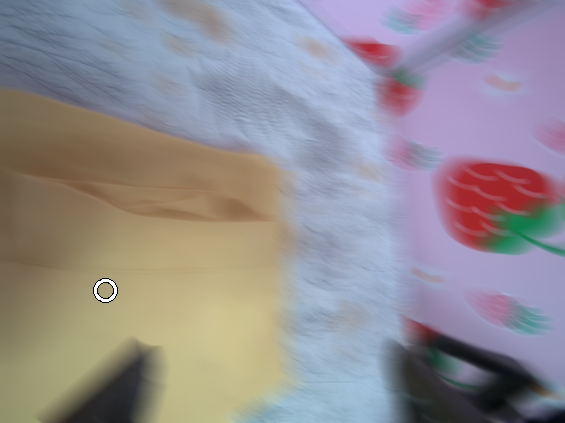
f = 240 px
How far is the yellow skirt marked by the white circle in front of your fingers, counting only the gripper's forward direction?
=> 0.061 meters
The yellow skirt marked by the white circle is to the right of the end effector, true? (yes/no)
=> no
